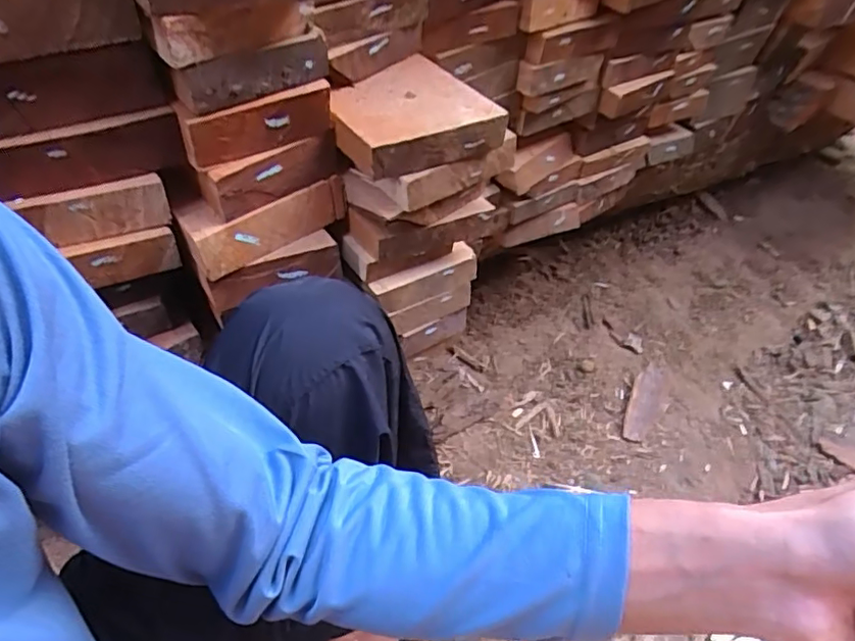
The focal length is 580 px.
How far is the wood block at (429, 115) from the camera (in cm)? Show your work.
Endpoints: (337, 148), (500, 106)
Physical size ≈ 14.7 cm
Size in pixels = √((500 - 337)² + (148 - 106)²) = 168 px
Depth = focal length × physical size / size in pixels = 580 × 14.7 / 168 = 50.8 cm
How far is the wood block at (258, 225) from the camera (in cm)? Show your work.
Endpoints: (186, 246), (341, 182)
Physical size ≈ 15.0 cm
Size in pixels = √((341 - 186)² + (246 - 182)²) = 168 px
Depth = focal length × physical size / size in pixels = 580 × 15.0 / 168 = 51.8 cm
